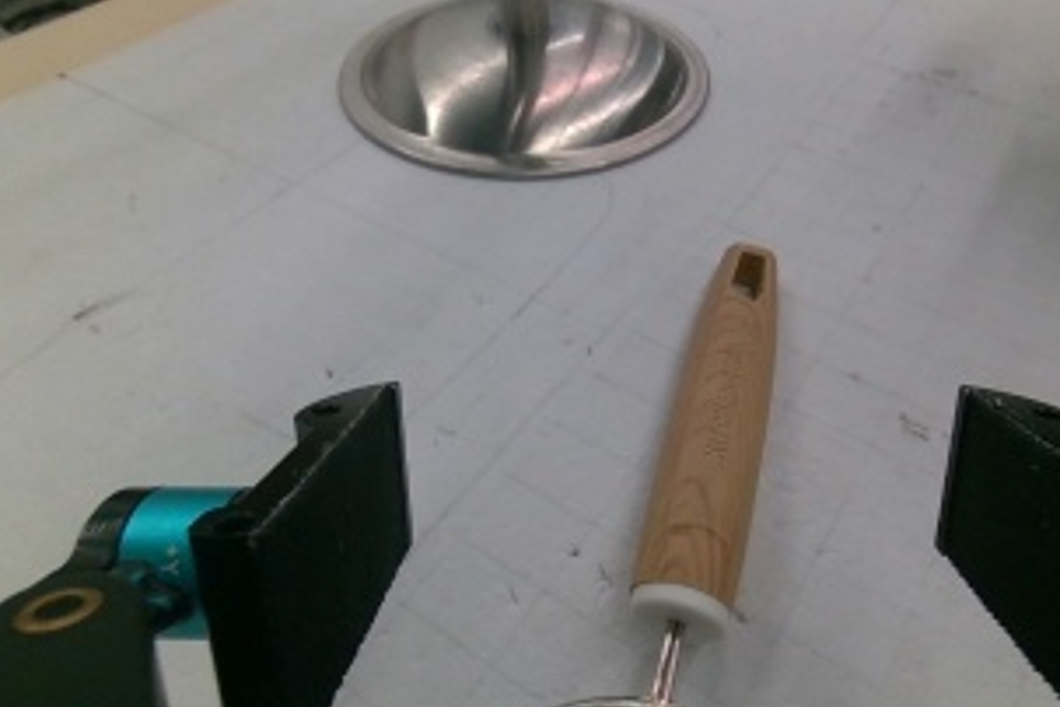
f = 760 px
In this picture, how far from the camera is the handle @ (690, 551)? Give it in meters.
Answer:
Approximately 0.153 m.
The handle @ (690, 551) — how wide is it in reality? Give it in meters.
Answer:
Approximately 0.022 m.
